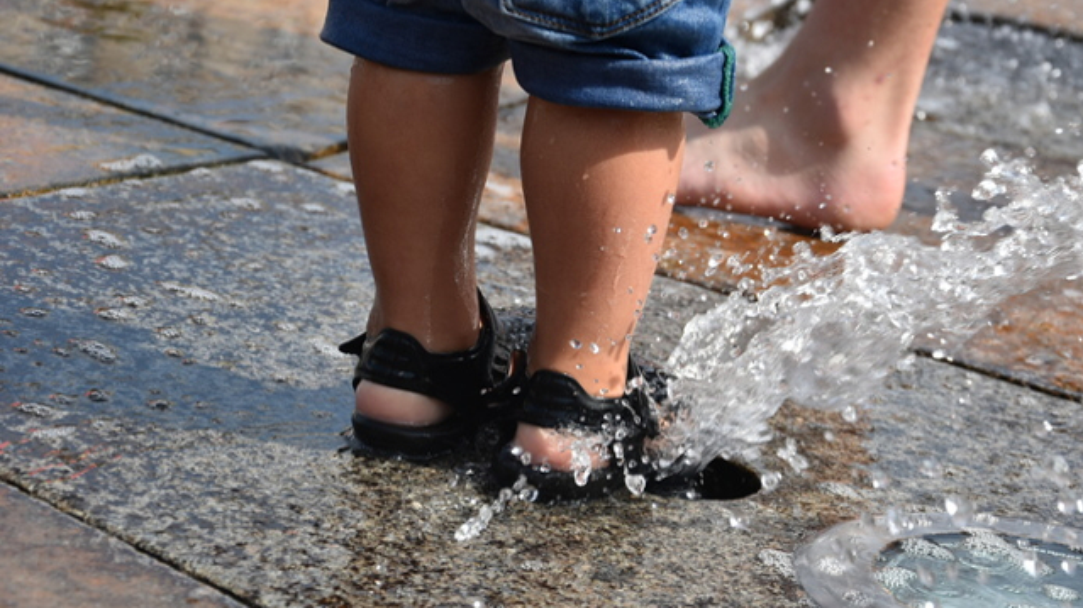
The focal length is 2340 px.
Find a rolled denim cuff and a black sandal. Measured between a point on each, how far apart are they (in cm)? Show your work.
Rolled denim cuff: pixel (409, 36), depth ≈ 116.2 cm
Black sandal: pixel (433, 380), depth ≈ 119.4 cm
Gap in the image plane ≈ 17.3 cm
Depth gap = 119.4 − 116.2 = 3.2 cm
Distance = √(gap in the image plane² + depth gap²) = √(17.3² + 3.2²) = 17.6 cm
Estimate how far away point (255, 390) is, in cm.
121.4
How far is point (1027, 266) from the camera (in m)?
1.422
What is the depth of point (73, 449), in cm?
111.5
